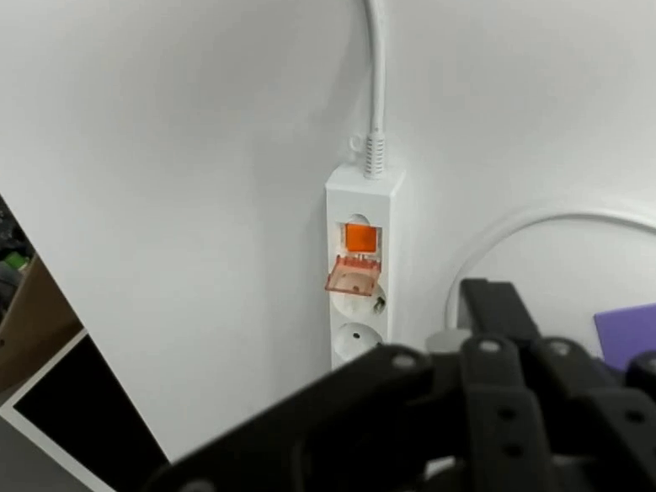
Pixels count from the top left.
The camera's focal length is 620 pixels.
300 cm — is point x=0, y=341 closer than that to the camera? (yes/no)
yes
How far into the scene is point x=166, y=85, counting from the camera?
approx. 44.7 cm
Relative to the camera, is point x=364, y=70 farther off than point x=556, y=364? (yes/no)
yes
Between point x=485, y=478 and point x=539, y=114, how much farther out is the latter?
approx. 29.5 cm
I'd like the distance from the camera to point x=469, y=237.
approx. 43.0 cm
